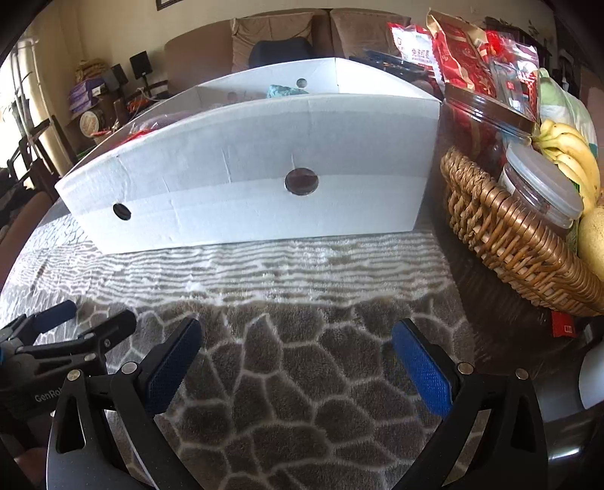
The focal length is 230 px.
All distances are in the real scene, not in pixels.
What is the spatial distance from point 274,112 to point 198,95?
1.440 ft

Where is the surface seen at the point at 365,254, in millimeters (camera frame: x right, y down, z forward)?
(48, 3, 158)

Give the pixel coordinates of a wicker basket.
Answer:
(509, 234)

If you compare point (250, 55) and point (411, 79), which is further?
point (250, 55)

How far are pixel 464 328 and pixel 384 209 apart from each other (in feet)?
0.31

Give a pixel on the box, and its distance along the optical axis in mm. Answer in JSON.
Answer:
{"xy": [245, 169], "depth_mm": 126}

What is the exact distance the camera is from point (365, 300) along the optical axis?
0.14m

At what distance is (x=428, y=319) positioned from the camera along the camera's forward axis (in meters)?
0.12

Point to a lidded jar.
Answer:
[540, 188]

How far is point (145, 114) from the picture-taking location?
0.24m

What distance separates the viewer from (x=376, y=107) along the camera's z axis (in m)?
0.09

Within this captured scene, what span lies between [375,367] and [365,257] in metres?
0.08

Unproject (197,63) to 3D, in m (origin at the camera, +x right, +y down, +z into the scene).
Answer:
(-0.667, -1.262, 1.076)

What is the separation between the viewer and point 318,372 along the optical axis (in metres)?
0.11

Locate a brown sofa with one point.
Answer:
[286,34]

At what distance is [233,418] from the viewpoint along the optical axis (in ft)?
0.31

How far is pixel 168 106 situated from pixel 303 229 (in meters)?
0.34

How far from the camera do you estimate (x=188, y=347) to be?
0.09m

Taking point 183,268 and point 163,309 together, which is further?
point 183,268

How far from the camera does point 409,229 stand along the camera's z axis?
0.16m

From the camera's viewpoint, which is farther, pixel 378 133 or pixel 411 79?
pixel 411 79
